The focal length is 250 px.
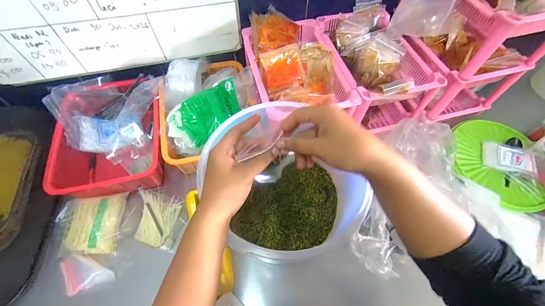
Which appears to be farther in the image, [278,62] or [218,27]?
[218,27]

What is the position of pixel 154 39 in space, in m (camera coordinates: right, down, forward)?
(-0.282, -0.272, 0.603)

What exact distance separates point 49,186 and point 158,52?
380 mm

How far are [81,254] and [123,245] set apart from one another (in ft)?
0.249

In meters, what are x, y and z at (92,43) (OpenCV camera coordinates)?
(-0.410, -0.250, 0.571)

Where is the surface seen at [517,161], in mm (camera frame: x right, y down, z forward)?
(611, 22, 627)

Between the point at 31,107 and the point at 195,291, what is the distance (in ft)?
2.360

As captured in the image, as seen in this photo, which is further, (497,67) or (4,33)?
(497,67)

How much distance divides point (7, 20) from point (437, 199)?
80.3 centimetres

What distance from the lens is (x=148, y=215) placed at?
544mm

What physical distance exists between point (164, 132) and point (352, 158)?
451 mm

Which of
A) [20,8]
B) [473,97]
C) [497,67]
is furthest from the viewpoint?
[473,97]

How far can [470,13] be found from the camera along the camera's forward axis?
1.718 feet

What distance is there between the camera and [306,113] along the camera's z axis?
0.305 meters

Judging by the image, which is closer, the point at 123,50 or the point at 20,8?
the point at 20,8

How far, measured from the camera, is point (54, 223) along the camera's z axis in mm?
554

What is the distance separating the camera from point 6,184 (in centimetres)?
57.9

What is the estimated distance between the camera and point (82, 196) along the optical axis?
558mm

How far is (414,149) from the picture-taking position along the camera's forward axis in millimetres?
535

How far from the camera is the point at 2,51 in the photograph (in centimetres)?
54.5

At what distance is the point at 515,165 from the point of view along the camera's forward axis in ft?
2.041

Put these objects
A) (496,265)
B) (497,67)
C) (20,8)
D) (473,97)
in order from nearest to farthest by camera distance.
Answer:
(496,265) → (20,8) → (497,67) → (473,97)

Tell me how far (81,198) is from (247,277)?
46.3cm
